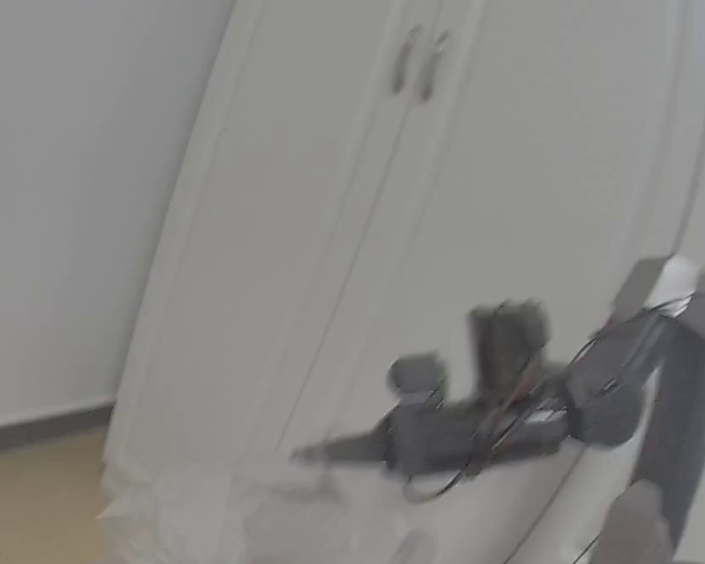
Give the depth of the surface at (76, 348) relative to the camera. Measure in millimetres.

934

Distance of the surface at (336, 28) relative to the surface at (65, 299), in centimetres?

79.4

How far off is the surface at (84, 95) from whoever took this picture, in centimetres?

75.3

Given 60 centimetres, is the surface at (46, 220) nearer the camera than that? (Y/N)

N

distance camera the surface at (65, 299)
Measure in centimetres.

86.2

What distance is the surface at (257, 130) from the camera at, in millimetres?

753

